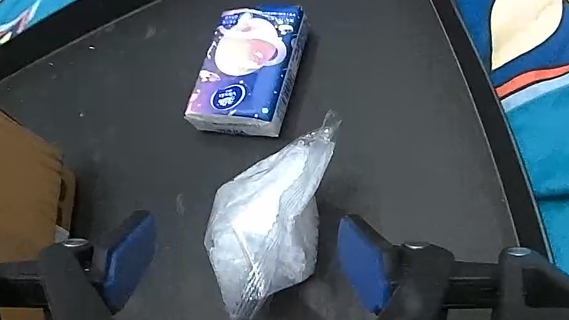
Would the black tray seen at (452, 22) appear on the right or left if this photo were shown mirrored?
left
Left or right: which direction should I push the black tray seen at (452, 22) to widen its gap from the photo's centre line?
right
